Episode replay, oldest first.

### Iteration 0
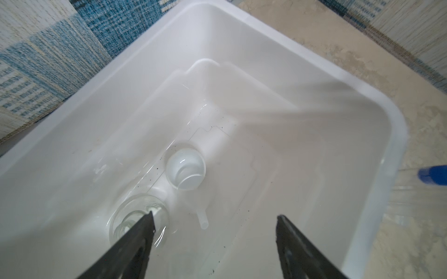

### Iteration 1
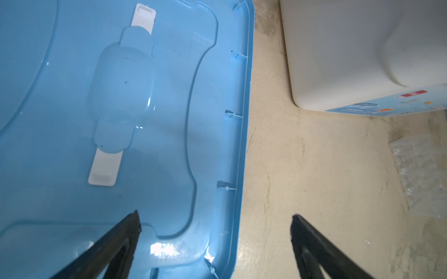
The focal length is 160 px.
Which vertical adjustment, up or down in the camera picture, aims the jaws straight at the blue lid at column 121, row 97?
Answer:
up
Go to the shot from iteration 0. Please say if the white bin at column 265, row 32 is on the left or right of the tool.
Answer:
right
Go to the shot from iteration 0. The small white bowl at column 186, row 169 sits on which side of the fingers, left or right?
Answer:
left
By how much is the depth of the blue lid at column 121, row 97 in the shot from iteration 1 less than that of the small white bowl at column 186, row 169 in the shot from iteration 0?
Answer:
138 mm
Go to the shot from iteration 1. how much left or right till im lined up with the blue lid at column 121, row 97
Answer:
81 mm left
